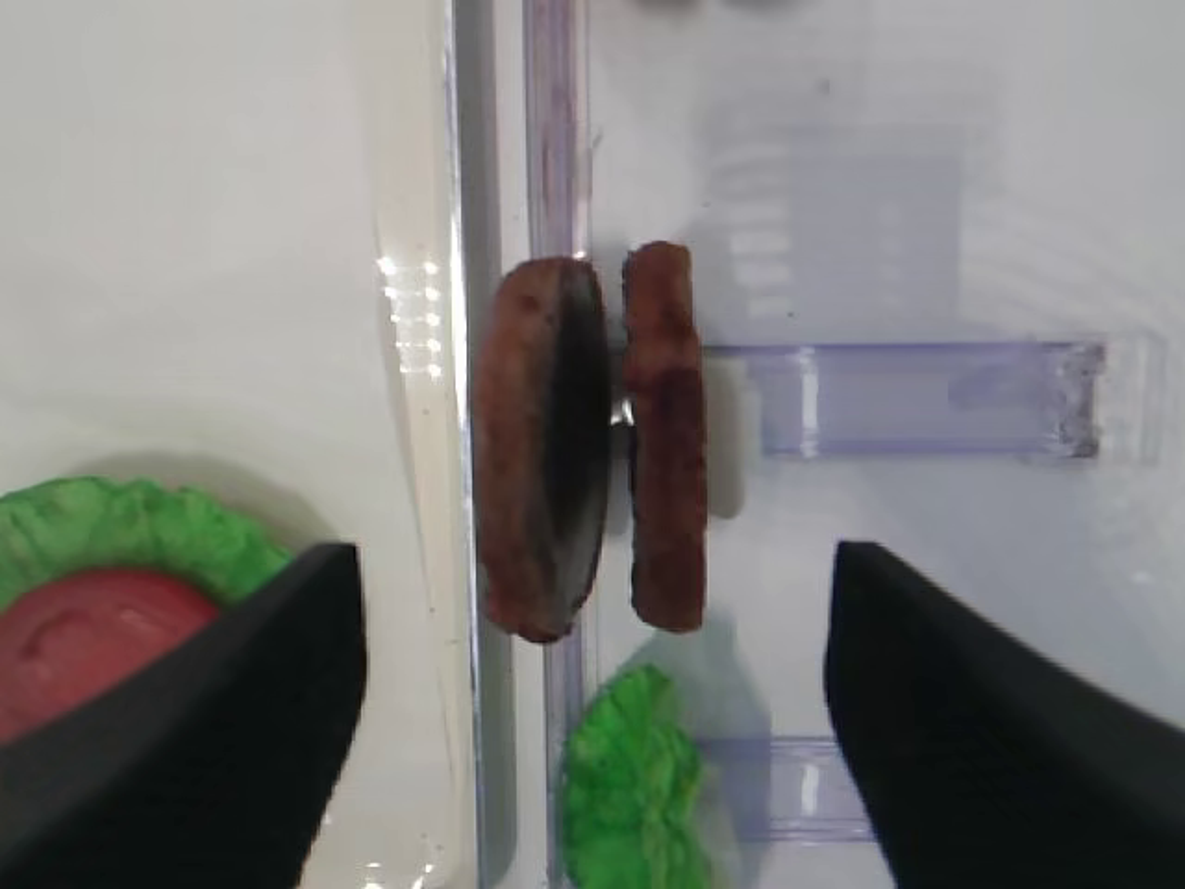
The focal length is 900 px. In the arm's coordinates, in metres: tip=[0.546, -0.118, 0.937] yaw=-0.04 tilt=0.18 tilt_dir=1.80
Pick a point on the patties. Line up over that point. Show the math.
Patties: pixel (554, 447)
Going straight down, the gripper lands at: (613, 418)
Gap right in the image ~ -0.012 m
Gap up in the image ~ 0.004 m
Image right, in the arm's axes = (cos(yaw), sin(yaw)) = (cos(-0.04), sin(-0.04)) = (0.999, -0.040)
Image up, in the arm's axes = (-sin(yaw), cos(yaw)) = (0.040, 0.999)
Move = gap right * image right + gap up * image up = -0.012 * (0.999, -0.040) + 0.004 * (0.040, 0.999) = (-0.012, 0.004) m
Target = tip + move = (0.546, -0.118) + (-0.012, 0.004) = (0.534, -0.114) m
Distance to move = sqrt((-0.012)**2 + 0.004**2) = 0.013 m
Lined up before moving (within 0.02 m)? 0.013 < 0.02, so yes
